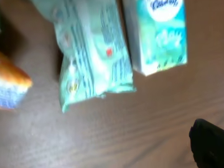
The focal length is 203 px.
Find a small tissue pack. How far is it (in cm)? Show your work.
Position in the image: (156, 29)
Edge pixels: (128, 35), (185, 26)
Span in the image = √((185 - 128)² + (35 - 26)²) = 58 px
Real span ≈ 5.3 cm
Depth = focal length × real span / span in the image = 203 × 5.3 / 58 = 18.5 cm
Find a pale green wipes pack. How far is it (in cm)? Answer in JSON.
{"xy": [90, 40], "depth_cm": 15.5}
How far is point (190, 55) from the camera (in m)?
0.230
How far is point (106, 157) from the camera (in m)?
0.229
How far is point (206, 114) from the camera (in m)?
0.259
